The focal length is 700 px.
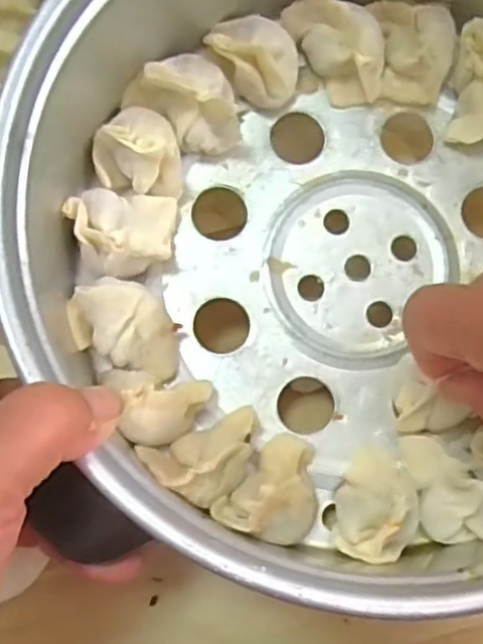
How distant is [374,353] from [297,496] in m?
0.074

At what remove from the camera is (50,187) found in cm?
27.2

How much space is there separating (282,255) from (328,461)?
3.65 inches

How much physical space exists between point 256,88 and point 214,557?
0.667ft

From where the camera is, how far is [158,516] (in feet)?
0.683

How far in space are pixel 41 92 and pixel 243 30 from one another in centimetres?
10.5

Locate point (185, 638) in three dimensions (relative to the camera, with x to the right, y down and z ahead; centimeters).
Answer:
(-2.4, 13.4, 29.1)

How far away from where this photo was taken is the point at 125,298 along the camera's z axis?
275mm

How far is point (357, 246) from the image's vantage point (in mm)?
314

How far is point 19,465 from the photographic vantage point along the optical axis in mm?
185

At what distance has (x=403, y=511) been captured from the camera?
257mm

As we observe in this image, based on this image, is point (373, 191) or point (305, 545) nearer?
point (305, 545)

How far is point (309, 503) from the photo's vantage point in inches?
10.69

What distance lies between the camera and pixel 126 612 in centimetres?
29.5

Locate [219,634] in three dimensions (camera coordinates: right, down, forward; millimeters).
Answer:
(-9, 132, 290)

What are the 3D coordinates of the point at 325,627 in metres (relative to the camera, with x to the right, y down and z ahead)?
(0.035, 0.128, 0.286)

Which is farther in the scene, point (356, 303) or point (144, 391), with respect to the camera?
point (356, 303)

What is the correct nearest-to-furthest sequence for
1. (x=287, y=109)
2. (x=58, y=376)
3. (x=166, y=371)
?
(x=58, y=376), (x=166, y=371), (x=287, y=109)

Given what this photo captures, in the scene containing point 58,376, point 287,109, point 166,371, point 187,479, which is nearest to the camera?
point 58,376

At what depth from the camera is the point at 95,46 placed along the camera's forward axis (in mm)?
268

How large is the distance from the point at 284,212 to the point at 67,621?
198mm

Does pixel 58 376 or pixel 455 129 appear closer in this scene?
pixel 58 376

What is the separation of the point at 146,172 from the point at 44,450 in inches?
5.76
